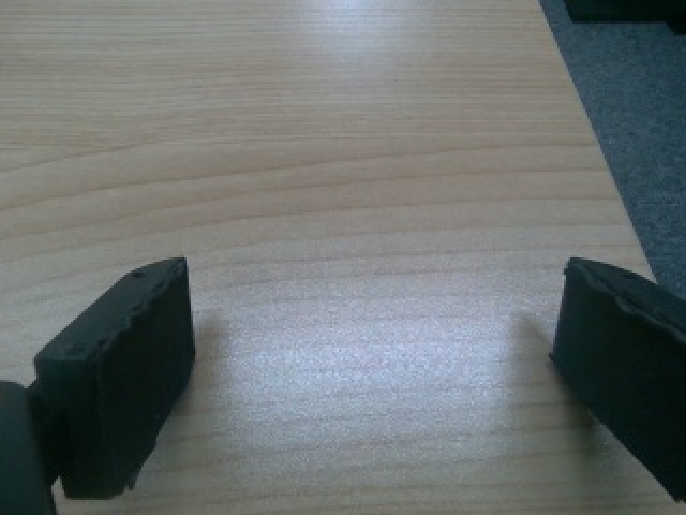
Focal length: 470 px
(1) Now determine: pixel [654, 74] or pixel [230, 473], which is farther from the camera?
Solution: Pixel [654, 74]
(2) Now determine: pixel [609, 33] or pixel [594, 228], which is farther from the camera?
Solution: Pixel [609, 33]
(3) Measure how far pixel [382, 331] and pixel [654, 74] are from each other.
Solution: 130.0 centimeters
